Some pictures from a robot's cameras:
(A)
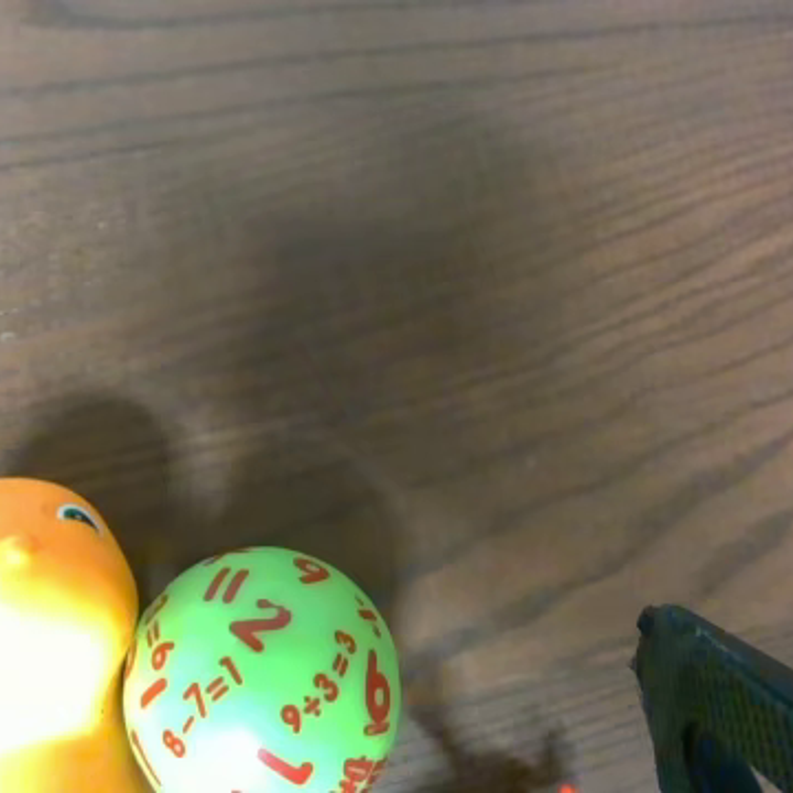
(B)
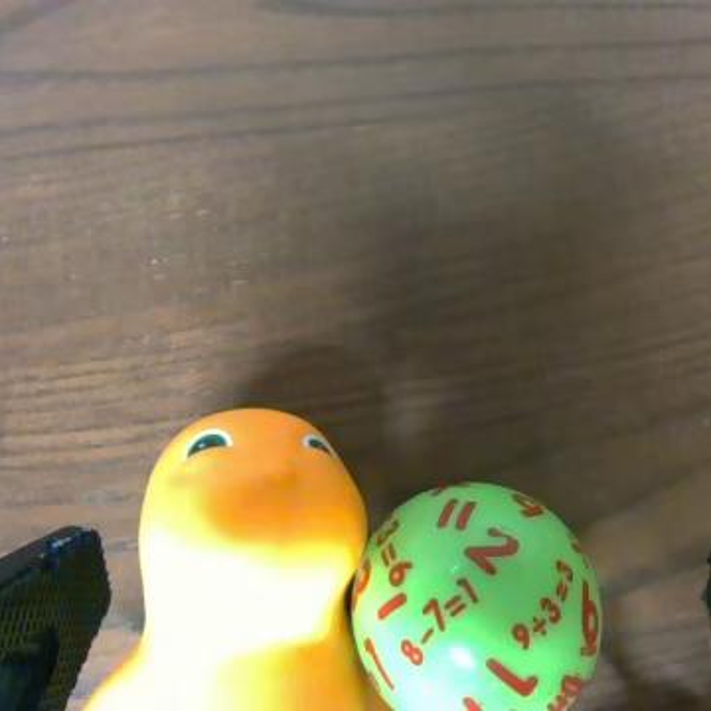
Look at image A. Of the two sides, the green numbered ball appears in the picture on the left.
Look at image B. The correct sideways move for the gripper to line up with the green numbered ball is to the right.
